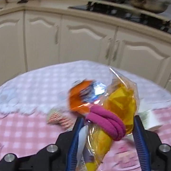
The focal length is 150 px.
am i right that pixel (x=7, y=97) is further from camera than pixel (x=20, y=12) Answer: No
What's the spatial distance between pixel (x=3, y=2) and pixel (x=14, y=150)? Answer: 1679 mm
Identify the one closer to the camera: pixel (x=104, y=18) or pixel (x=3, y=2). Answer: Pixel (x=104, y=18)
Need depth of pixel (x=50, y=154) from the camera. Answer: 74 mm
